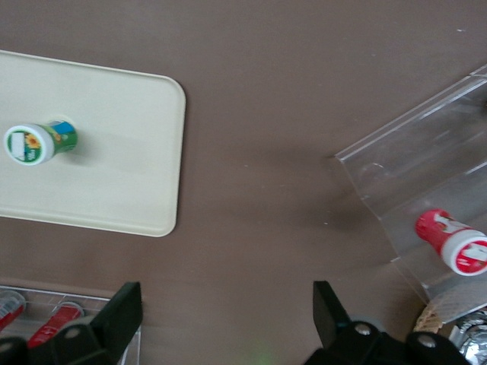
width of the green gum ... 5.1 cm.
estimated depth of the tray ... 48.7 cm.
